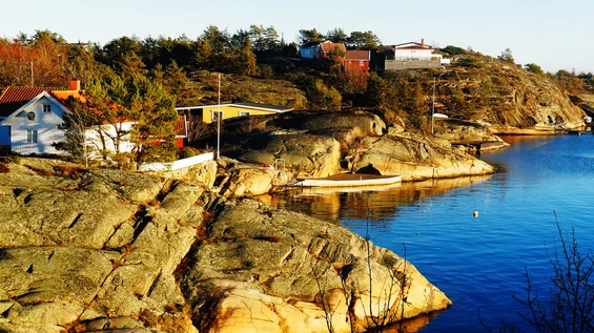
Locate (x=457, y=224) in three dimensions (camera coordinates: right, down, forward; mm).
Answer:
(13845, 4978, 54114)

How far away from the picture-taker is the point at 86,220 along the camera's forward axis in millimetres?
29859

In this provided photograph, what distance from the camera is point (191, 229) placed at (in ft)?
106

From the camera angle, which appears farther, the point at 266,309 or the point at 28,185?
the point at 28,185

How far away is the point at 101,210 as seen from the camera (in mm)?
30765

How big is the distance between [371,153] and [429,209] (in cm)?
2003

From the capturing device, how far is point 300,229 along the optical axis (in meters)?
34.5

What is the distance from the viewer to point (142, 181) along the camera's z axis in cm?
3511

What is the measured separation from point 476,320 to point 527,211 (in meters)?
30.7

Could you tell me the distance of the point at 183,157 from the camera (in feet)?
207

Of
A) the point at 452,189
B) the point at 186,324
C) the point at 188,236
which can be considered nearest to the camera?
the point at 186,324

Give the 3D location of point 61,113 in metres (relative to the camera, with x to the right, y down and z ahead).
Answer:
(-20.48, -4.57, 54.56)

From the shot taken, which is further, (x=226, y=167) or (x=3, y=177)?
(x=226, y=167)

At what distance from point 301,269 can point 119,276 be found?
8.66 meters

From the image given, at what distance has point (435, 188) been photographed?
244 feet

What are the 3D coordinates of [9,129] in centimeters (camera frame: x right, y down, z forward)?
(-2566, -329, 5608)

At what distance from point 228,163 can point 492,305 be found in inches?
1557

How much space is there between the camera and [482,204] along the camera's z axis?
63.6m

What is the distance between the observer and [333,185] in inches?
2848

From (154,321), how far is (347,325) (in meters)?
9.26

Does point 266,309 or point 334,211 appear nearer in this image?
point 266,309

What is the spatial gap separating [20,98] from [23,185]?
101ft

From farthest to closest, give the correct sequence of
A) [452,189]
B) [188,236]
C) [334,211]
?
[452,189]
[334,211]
[188,236]
